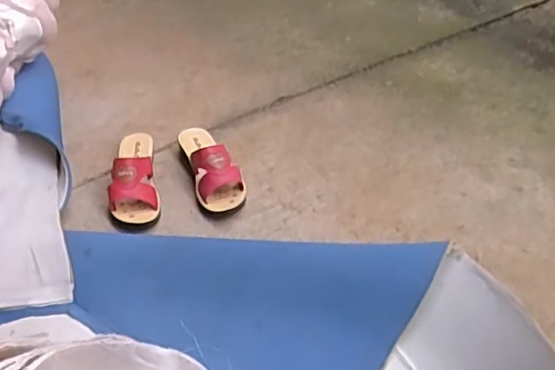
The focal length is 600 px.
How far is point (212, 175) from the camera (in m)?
1.036
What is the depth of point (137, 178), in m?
1.047
